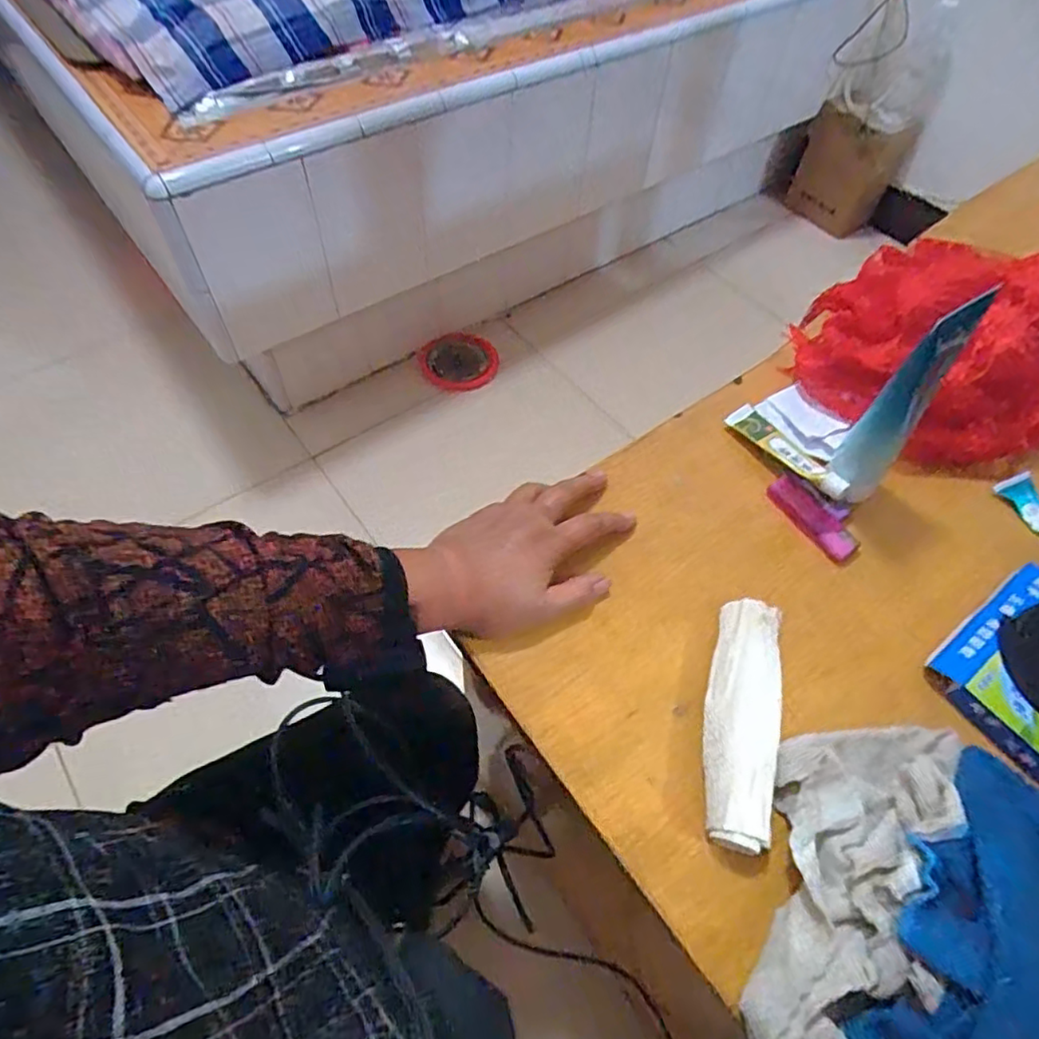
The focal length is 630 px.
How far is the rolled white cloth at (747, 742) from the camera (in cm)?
41.8
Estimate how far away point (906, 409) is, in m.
0.449
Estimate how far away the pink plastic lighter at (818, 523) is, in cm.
51.2
